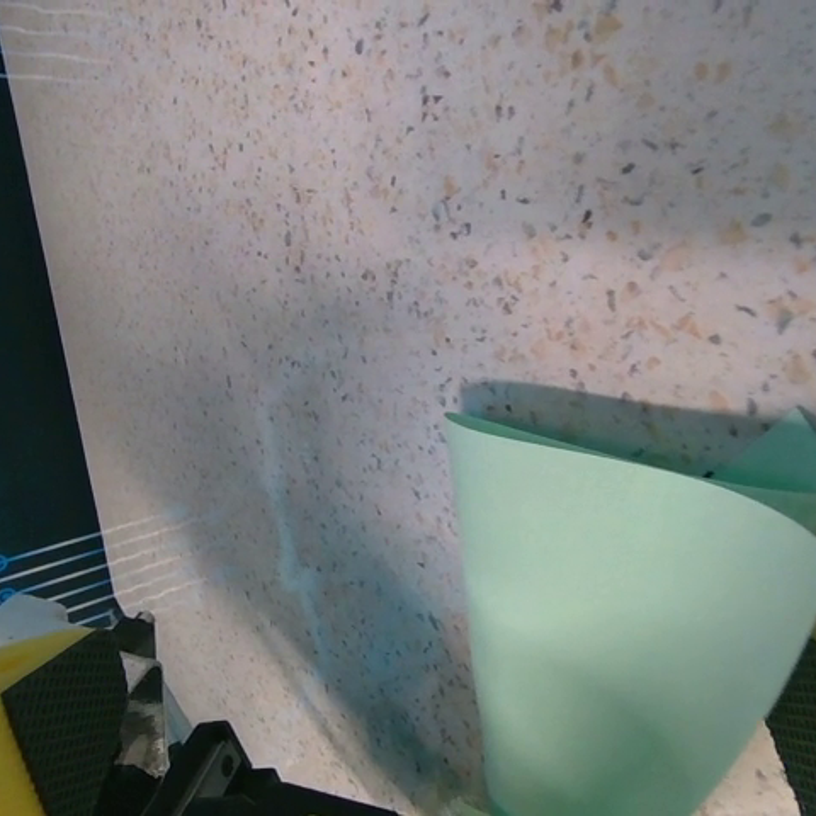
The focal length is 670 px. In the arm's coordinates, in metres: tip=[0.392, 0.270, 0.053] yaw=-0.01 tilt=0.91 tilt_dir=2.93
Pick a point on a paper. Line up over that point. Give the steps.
Paper: at (643, 599)
Spot straight below the gripper: (593, 582)
Gap right in the picture ≈ 0.009 m
Gap up in the picture ≈ 0.001 m
Picture right, in the arm's axes = (cos(yaw), sin(yaw)) = (cos(-0.01), sin(-0.01)) = (1.000, -0.010)
Picture up, in the arm's axes = (-sin(yaw), cos(yaw)) = (0.010, 1.000)
Move = gap right * picture right + gap up * picture up = 0.009 * (1.000, -0.010) + 0.001 * (0.010, 1.000) = (0.009, 0.001) m
New position = tip + move = (0.392, 0.270) + (0.009, 0.001) = (0.401, 0.271) m
Distance to move = sqrt(0.009^2 + 0.001^2) = 0.009 m
Lined up before moving (within 0.02 m)? 0.009 < 0.02, so yes
